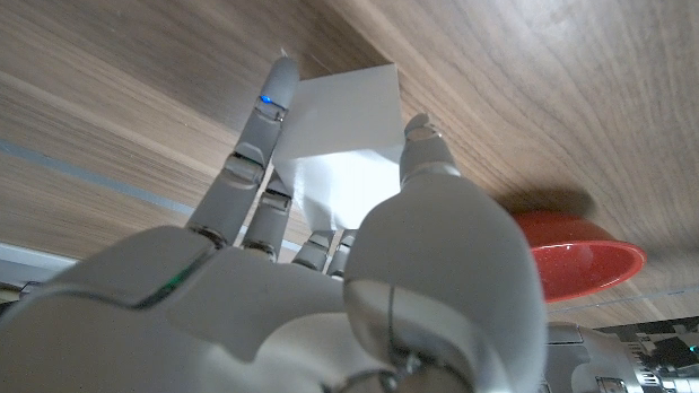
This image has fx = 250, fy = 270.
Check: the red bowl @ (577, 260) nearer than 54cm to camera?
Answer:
Yes.
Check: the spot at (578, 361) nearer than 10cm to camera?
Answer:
No.
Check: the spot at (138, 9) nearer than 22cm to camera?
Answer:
Yes.
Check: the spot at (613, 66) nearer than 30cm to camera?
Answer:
Yes.
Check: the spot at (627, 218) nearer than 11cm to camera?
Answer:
No.
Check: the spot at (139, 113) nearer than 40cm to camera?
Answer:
Yes.
